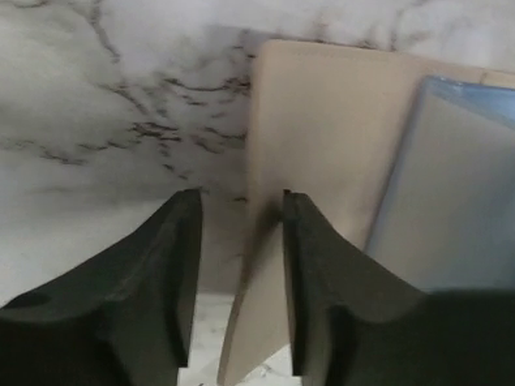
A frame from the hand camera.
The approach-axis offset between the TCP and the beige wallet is 3 centimeters.
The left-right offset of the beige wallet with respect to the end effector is 3 centimeters to the right.
